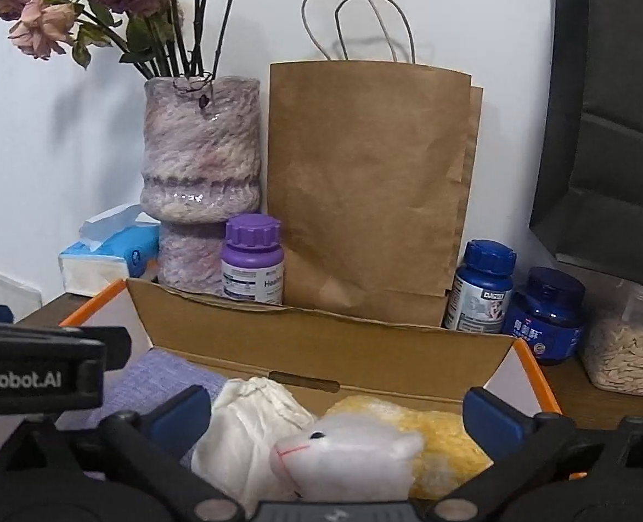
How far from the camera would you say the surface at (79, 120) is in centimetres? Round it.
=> ~55 cm
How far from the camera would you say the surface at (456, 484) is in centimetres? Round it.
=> ~19 cm
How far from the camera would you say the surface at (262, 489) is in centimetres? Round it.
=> ~17 cm
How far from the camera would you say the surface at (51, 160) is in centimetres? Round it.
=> ~60 cm
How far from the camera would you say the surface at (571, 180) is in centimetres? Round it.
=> ~28 cm
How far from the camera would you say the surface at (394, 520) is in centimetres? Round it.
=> ~5 cm
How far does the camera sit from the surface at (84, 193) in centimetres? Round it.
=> ~59 cm
